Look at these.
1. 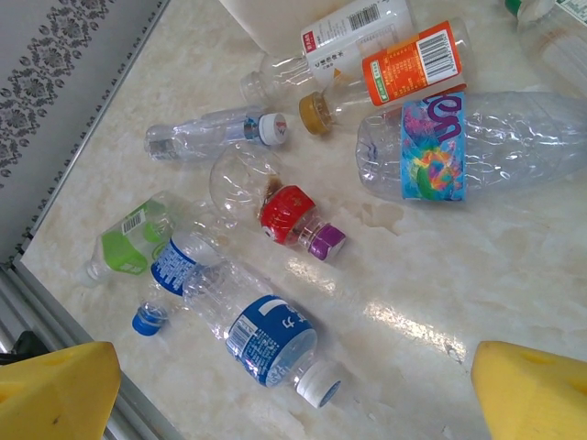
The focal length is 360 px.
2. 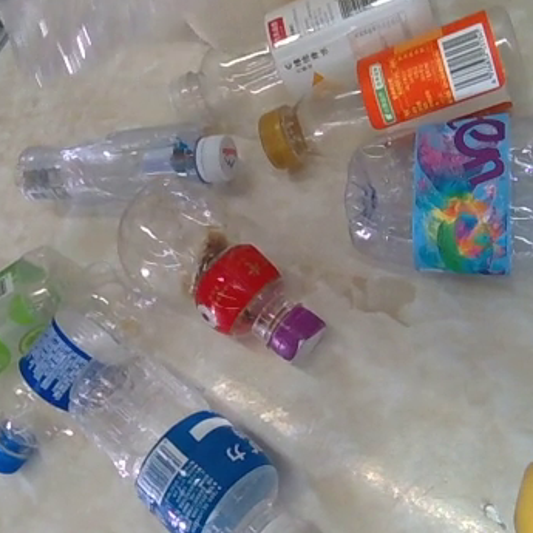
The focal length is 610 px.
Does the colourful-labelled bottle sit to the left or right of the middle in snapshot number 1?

right

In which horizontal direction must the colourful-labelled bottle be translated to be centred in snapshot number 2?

right

